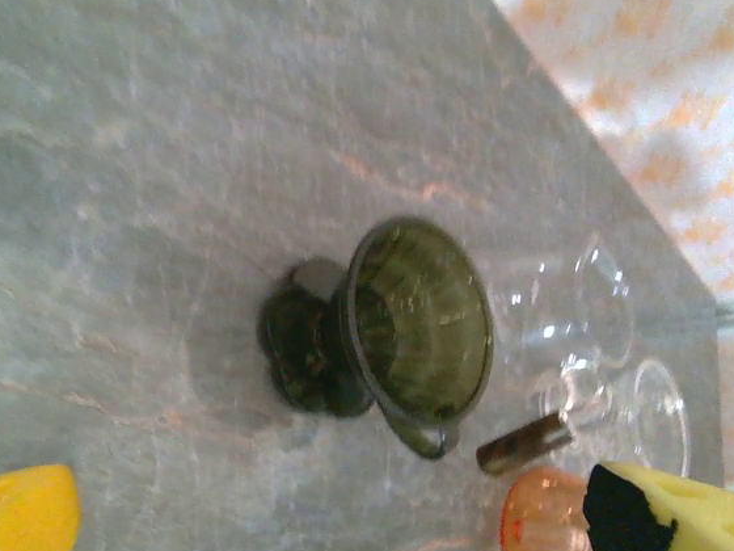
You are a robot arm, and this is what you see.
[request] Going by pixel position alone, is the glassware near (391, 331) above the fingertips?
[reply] yes
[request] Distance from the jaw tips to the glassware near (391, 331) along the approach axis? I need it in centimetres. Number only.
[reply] 19.8
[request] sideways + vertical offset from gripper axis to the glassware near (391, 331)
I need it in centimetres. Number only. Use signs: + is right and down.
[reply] [3.6, 7.8]
